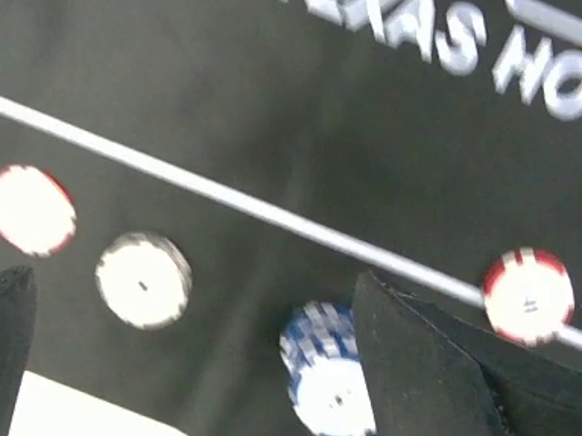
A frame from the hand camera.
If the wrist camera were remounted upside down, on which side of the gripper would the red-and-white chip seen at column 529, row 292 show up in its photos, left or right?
left

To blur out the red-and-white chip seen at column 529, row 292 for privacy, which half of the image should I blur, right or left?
right

